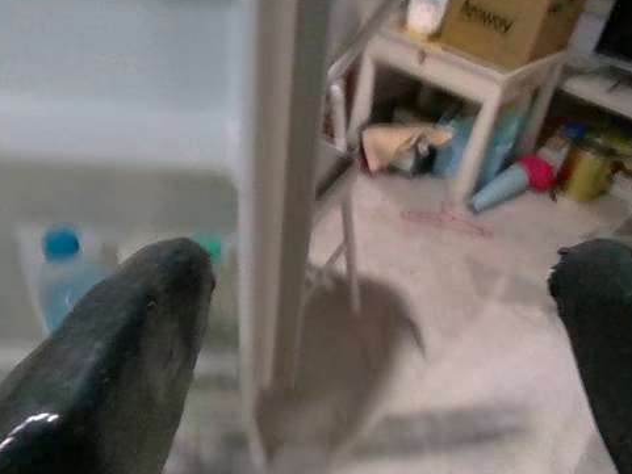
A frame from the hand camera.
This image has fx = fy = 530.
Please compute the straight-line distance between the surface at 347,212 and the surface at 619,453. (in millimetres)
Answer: 984 millimetres.
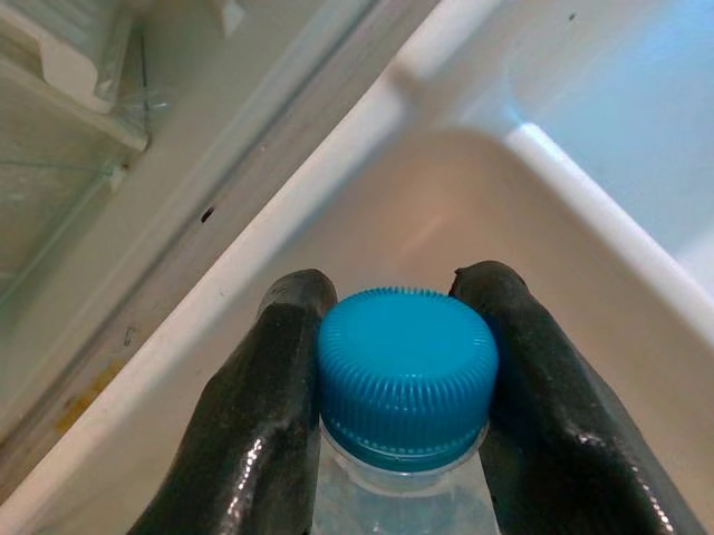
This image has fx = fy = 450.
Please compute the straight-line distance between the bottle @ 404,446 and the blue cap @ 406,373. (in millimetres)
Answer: 11 millimetres.
